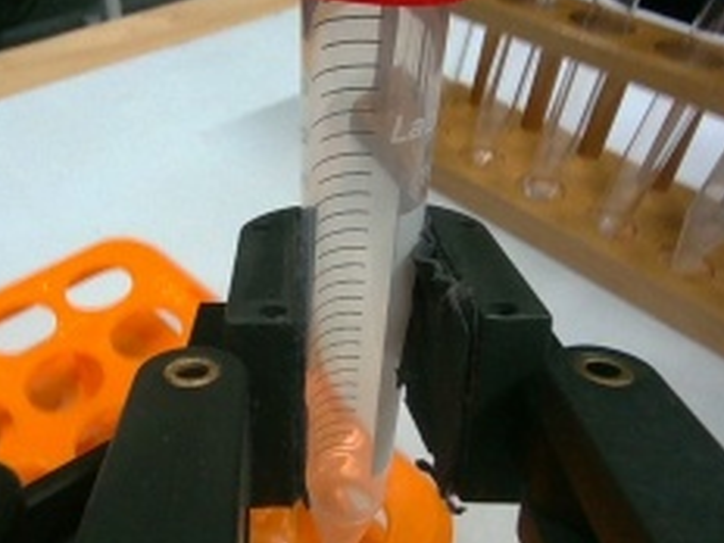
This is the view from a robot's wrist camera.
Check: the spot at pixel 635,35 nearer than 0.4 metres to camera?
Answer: Yes.
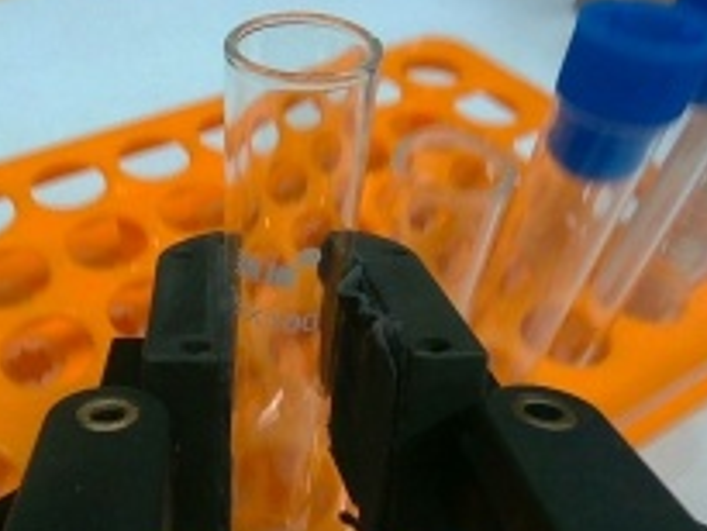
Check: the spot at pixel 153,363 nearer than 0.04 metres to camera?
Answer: No.
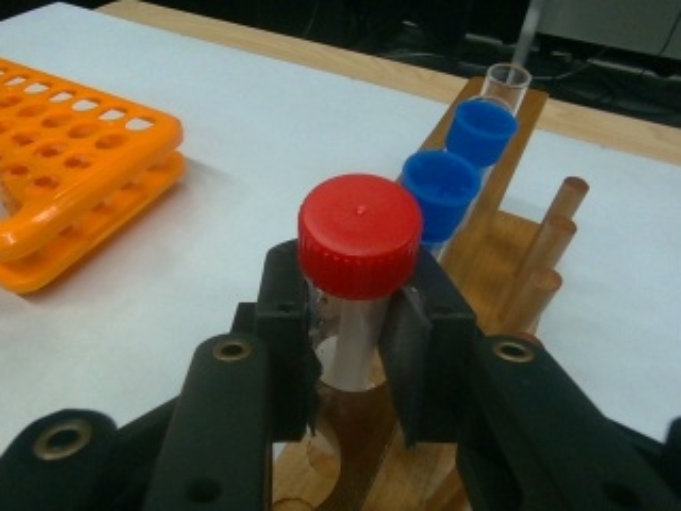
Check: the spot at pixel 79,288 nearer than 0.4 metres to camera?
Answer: Yes.
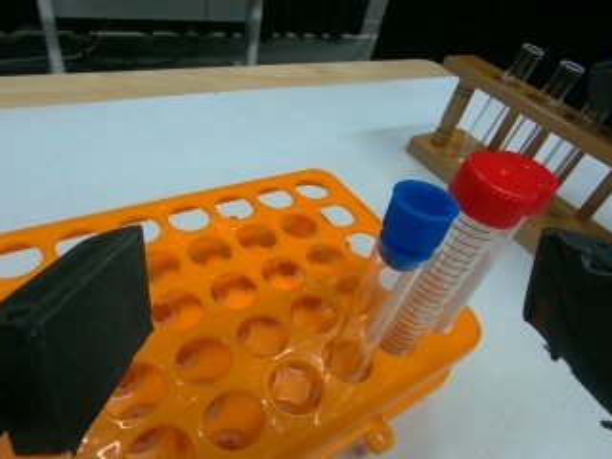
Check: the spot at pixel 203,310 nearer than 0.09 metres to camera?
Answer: No.
